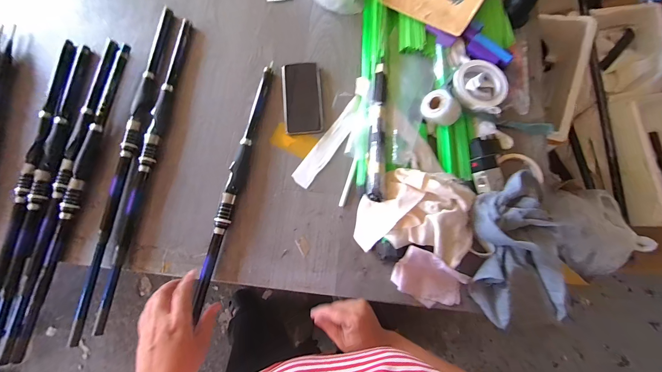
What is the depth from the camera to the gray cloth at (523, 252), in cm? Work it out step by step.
Edge pixels: (529, 170), (549, 321)
Actual span parallel to the image plane ≈ 25.8 cm
Span in pixels = √((549 − 529)² + (321 − 170)²) = 152 px
Focal length ≈ 290 px
Depth = focal length × actual span ÷ span in pixels = 290 × 25.8 ÷ 152 = 49.2 cm
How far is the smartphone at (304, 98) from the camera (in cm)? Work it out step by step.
Edge pixels: (299, 62), (304, 134)
Actual span parallel to the image plane ≈ 15.0 cm
Span in pixels = √((304 − 299)² + (134 − 62)²) = 72 px
Depth = focal length × actual span ÷ span in pixels = 290 × 15.0 ÷ 72 = 60.4 cm
